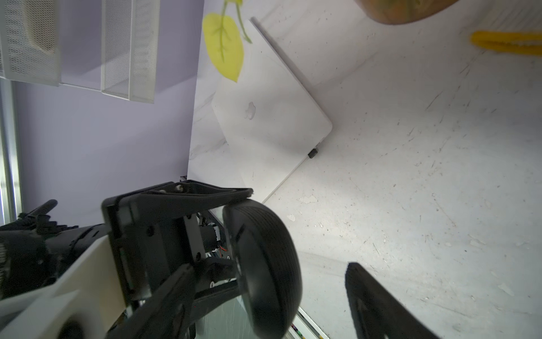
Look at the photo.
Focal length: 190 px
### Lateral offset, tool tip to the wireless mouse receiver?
right by 66 millimetres

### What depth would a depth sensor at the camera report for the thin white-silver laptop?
361 millimetres

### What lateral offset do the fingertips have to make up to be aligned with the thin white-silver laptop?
left by 9 millimetres

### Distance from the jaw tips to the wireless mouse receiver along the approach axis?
204 millimetres

